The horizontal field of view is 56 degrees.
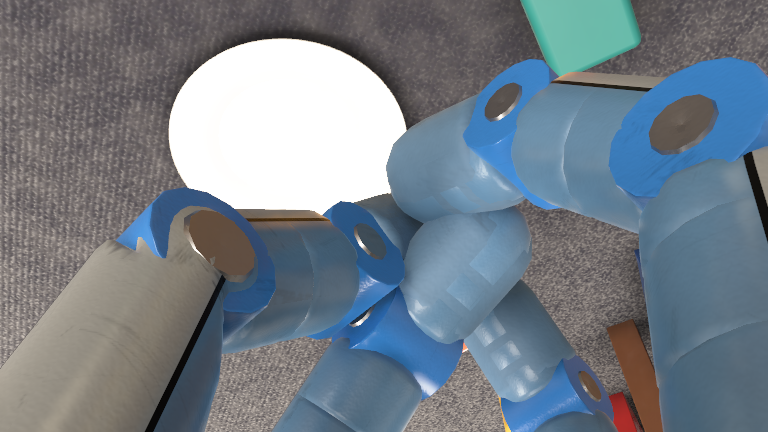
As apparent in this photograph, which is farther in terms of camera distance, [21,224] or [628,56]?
[21,224]

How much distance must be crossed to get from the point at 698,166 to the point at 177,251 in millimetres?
53

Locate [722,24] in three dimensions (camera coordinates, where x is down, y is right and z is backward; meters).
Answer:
(-0.198, 0.349, -0.743)

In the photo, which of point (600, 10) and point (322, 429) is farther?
point (600, 10)

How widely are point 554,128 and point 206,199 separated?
44 millimetres

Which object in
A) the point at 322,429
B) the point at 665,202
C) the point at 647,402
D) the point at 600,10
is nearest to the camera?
the point at 665,202

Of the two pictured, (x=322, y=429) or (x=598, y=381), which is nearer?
(x=322, y=429)

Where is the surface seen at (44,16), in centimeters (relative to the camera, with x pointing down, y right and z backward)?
(-19.5, -33.1, -70.2)

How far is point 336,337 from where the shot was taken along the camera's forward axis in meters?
0.121

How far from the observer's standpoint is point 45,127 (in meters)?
0.782

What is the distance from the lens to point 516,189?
0.354 feet

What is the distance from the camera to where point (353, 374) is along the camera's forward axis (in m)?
0.112

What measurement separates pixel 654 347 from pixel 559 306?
0.976m

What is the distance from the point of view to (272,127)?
31.11 inches

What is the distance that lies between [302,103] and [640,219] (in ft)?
2.359

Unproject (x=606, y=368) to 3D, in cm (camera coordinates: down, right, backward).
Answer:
(23.4, 34.1, -110.2)

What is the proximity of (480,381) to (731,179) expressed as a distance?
1.081 meters

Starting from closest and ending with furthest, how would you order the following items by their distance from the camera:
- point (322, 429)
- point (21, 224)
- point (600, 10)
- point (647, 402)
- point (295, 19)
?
point (322, 429) < point (600, 10) < point (295, 19) < point (21, 224) < point (647, 402)

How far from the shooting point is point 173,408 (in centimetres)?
6.3

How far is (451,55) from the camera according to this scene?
751 millimetres

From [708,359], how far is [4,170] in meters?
0.888

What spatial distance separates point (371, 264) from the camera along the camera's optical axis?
0.108m

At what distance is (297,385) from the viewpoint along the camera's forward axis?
1092mm
